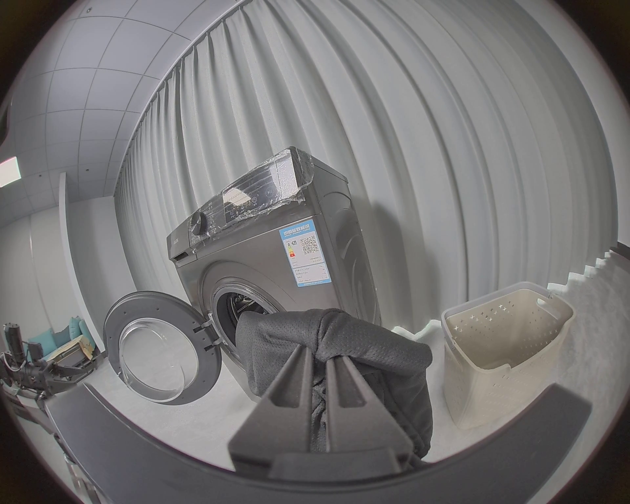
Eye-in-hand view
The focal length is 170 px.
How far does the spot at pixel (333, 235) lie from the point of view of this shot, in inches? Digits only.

12.2

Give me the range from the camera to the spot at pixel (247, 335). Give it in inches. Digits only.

4.0

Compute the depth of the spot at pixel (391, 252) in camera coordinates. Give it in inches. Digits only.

30.9

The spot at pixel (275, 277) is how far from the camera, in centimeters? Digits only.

33.2

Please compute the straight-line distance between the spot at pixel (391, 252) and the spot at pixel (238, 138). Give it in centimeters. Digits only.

112.6

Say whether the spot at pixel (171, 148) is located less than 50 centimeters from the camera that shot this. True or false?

false

